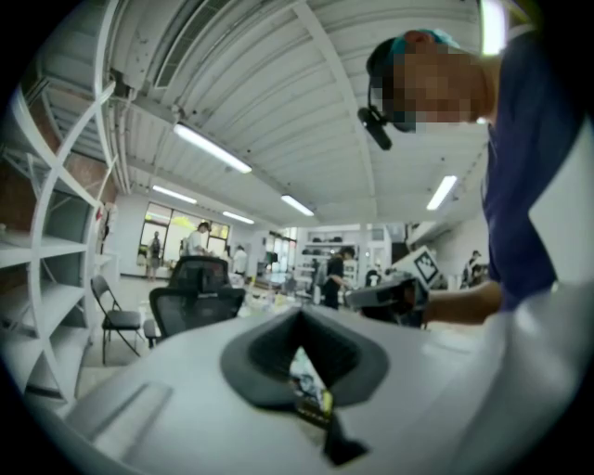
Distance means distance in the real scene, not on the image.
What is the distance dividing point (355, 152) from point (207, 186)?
139.74 inches

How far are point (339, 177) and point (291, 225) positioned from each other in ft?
8.59

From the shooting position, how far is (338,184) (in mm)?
2819

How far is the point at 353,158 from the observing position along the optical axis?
2.01 m

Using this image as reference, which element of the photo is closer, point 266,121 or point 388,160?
point 266,121

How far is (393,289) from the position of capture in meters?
0.20

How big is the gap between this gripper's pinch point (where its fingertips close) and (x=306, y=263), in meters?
4.48

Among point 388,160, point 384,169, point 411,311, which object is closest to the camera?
point 411,311

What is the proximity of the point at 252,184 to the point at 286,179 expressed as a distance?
0.82 meters

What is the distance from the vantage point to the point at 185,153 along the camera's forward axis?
1.93 m

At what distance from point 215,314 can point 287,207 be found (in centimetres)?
382.6

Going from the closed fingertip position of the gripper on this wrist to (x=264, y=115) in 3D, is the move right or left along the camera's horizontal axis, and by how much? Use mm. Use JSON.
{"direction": "left", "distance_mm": 435}

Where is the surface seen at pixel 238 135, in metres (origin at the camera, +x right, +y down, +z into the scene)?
(-0.887, -1.506, 1.700)

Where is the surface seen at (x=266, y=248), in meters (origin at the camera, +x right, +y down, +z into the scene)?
(-1.132, 0.376, 4.946)

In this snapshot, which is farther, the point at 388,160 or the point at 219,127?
the point at 388,160

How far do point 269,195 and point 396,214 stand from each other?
3.77 m

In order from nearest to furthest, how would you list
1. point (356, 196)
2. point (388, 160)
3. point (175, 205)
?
point (388, 160) → point (356, 196) → point (175, 205)

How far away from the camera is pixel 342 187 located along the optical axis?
9.602ft

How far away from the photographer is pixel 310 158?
7.030 feet

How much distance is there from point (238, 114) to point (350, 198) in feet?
9.58

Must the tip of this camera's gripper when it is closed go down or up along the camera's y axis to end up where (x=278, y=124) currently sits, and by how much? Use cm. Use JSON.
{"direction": "up", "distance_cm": 154.6}

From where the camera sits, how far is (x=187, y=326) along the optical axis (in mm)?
535

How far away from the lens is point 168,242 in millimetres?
3714

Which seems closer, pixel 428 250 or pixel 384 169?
pixel 428 250

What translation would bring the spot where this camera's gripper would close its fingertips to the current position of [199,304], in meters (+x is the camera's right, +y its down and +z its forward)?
(-0.492, 0.275, 0.450)

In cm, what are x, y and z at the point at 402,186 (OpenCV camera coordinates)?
(222.0, -108.8, 248.6)

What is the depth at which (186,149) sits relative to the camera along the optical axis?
1844mm
